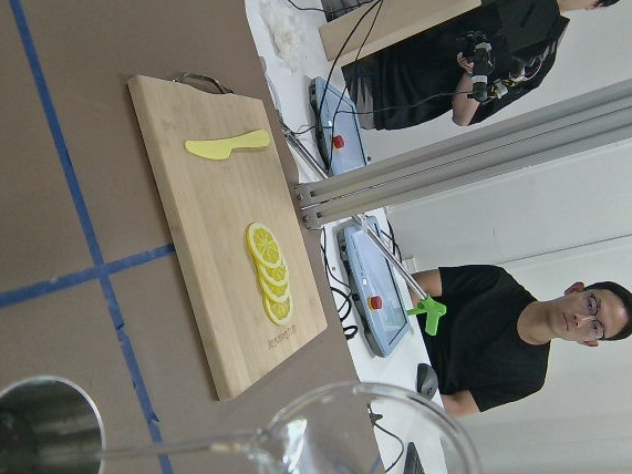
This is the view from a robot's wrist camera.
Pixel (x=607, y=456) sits 89.8 in from the camera.
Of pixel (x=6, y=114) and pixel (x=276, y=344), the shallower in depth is pixel (x=6, y=114).
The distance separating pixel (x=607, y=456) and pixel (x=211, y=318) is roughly 95.9 in.
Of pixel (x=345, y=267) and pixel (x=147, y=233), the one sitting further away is pixel (x=345, y=267).
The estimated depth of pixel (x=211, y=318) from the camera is 19.8 in.
